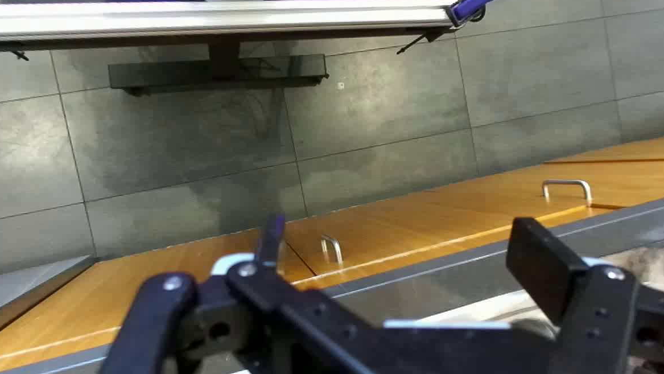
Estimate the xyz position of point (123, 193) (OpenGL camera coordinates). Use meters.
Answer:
(-0.593, -0.018, -1.175)

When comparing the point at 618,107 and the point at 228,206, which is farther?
the point at 618,107

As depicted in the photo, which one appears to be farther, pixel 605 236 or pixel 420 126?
pixel 420 126

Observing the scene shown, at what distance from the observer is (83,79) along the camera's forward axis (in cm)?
114.4

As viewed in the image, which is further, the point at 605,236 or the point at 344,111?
the point at 344,111

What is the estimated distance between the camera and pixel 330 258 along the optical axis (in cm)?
63.0

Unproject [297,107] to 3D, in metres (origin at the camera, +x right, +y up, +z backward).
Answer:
(-0.106, 0.244, -1.284)

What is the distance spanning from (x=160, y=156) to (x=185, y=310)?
1.194 meters

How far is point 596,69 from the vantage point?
1519 mm

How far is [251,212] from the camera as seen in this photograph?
4.127ft

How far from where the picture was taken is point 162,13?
0.420 metres

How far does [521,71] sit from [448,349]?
156.3cm

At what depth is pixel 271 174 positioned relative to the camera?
1.269 meters

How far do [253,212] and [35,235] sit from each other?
1.945 feet

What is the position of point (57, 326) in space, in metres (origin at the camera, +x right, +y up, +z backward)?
(-0.367, -0.187, -0.548)

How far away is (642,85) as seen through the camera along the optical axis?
1564 millimetres

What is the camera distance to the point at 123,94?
1168 mm

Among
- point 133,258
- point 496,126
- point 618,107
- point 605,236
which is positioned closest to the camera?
point 605,236

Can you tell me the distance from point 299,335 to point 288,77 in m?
1.185

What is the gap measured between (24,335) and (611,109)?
1794 millimetres

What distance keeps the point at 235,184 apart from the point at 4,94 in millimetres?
655

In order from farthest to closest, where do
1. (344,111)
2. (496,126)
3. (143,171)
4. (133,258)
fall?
(496,126), (344,111), (143,171), (133,258)

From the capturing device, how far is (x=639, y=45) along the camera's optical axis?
155.8 cm
